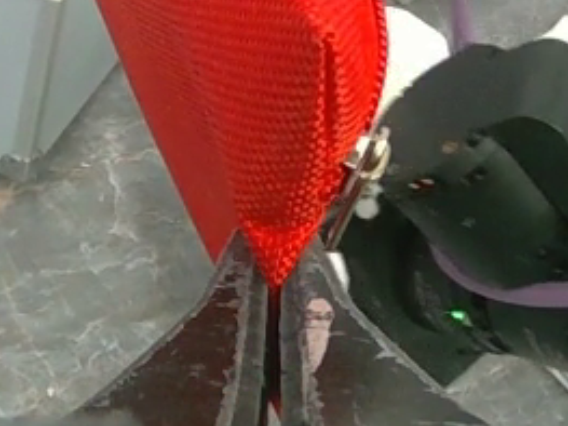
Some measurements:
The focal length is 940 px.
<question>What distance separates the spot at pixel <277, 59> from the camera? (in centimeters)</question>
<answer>10.7 cm</answer>
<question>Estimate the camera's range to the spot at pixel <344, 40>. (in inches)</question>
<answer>3.9 in</answer>
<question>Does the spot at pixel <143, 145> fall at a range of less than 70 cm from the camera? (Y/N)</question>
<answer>Y</answer>
